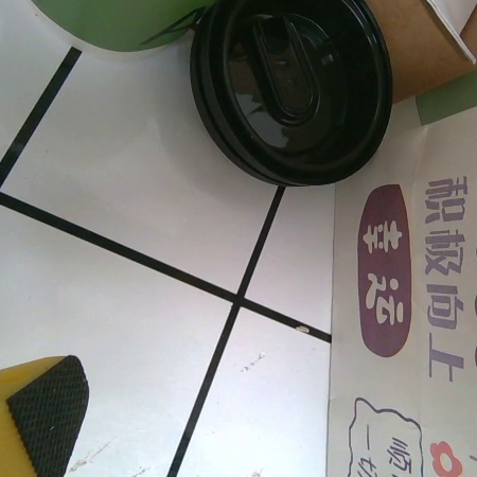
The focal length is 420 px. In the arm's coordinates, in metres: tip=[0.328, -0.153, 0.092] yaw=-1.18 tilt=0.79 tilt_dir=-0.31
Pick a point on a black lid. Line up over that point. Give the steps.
Black lid: at (292, 78)
Where the gripper would land: (169, 333)
Offset right in the image: about 0.044 m
Offset up in the image: about 0.107 m
Image right, in the arm's axes = (cos(yaw), sin(yaw)) = (cos(-1.18), sin(-1.18)) = (0.381, -0.925)
Image up, in the arm's axes = (-sin(yaw), cos(yaw)) = (0.925, 0.381)
Move = offset right * image right + offset up * image up = 0.044 * (0.381, -0.925) + 0.107 * (0.925, 0.381) = (0.116, 0.000) m
Goal = tip + move = (0.328, -0.153) + (0.116, 0.000) = (0.444, -0.153) m
Distance to move = sqrt(0.116^2 + 0.000^2) = 0.116 m
Lined up to begin with (within 0.02 m)? 0.116 >= 0.02, so no
